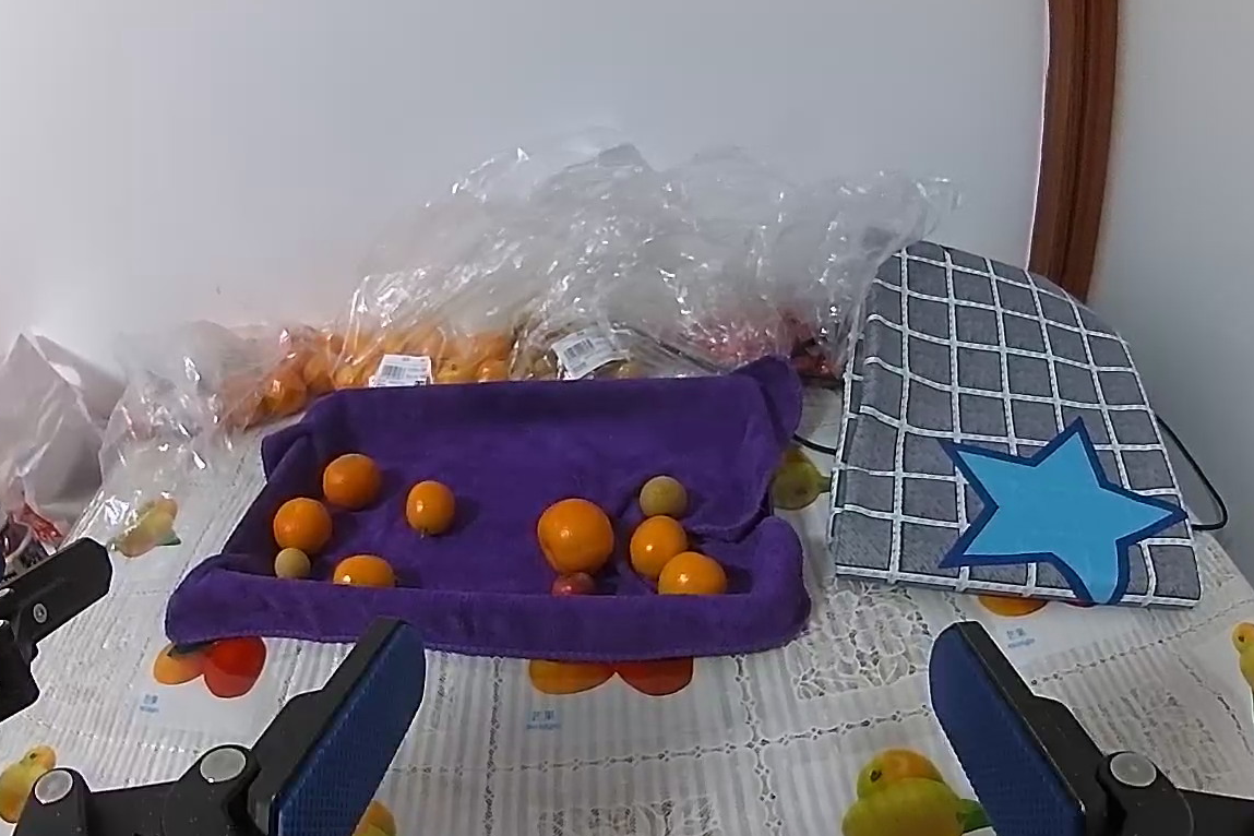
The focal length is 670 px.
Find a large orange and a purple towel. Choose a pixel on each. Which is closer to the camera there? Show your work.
Large orange: pixel (576, 538), depth ≈ 35.3 cm
Purple towel: pixel (510, 450), depth ≈ 47.1 cm
Comparison: 35.3 < 47.1
Closer: large orange
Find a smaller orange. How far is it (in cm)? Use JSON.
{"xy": [303, 524], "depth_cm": 37.7}
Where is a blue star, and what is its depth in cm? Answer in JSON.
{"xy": [1049, 504], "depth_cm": 36.7}
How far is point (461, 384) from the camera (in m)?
0.487
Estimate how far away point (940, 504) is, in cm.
37.8
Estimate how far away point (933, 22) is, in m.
0.514
